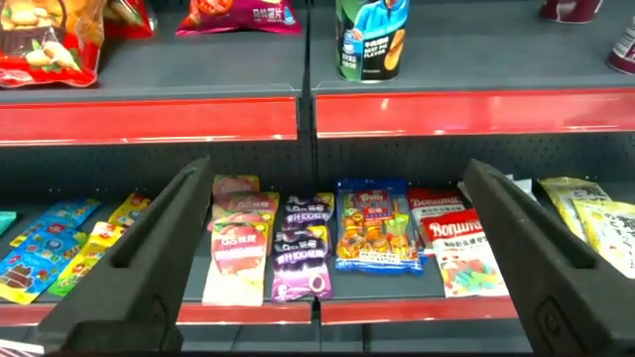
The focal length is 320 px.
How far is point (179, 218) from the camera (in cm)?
9.3
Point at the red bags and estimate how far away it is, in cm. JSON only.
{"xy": [45, 40], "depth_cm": 31.2}
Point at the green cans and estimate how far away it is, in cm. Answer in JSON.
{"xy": [370, 45], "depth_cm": 28.9}
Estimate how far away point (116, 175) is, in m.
0.745
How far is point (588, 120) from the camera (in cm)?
30.4
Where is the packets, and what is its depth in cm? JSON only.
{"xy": [377, 228], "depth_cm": 65.5}
